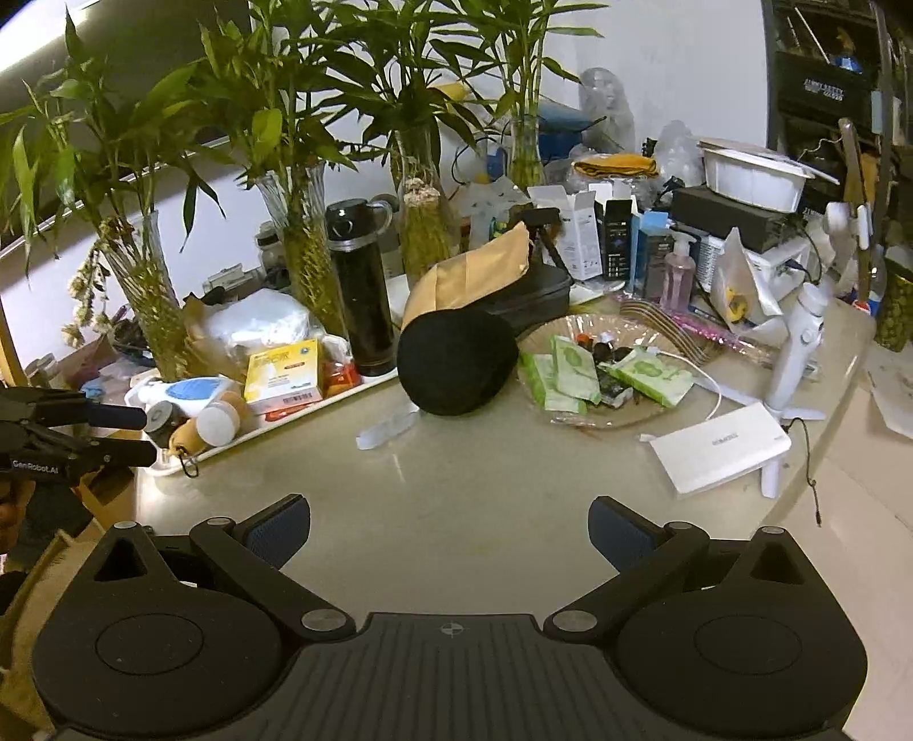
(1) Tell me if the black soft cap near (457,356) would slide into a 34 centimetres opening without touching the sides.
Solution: yes
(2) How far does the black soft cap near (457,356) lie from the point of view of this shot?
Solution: 0.47 metres
